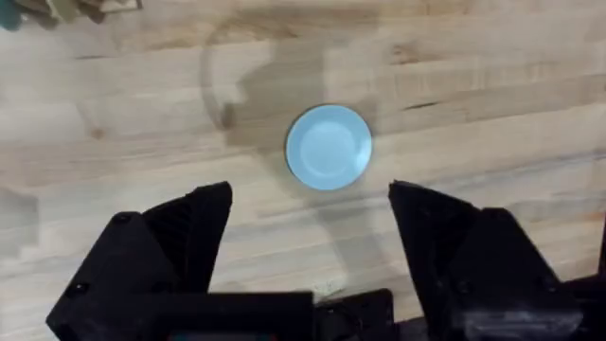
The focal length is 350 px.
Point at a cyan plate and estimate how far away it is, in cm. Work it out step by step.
Pixel: (329, 141)
Edge pixels: (286, 147), (371, 147)
Span in the image = 371 - 286 = 85 px
Real span: about 11.4 cm
Distance = focal length * real span / span in the image = 350 * 11.4 / 85 = 46.9 cm
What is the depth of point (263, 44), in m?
0.412
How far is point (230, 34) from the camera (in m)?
0.402
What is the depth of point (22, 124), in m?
0.383
